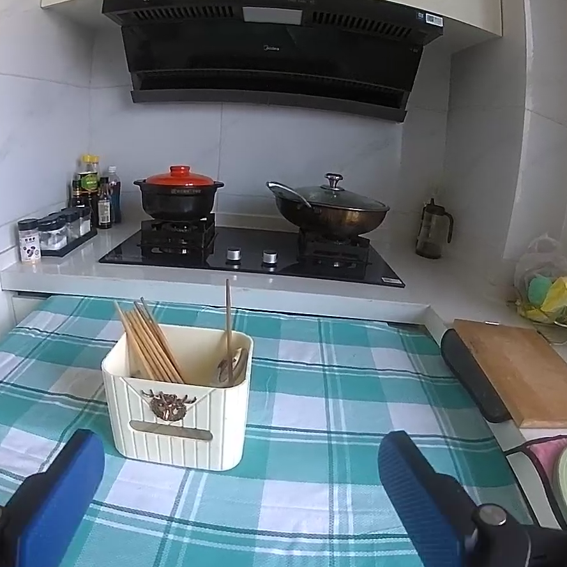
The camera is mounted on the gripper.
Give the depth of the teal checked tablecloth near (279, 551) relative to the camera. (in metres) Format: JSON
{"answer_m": 0.349}
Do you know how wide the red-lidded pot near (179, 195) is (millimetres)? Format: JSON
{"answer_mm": 205}
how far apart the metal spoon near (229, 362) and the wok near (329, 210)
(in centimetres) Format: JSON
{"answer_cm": 57.1}
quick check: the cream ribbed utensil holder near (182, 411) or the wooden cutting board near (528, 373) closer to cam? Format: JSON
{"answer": "cream ribbed utensil holder"}
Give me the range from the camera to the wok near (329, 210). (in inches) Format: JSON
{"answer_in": 35.6}
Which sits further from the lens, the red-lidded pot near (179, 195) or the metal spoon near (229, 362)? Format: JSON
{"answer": "red-lidded pot"}
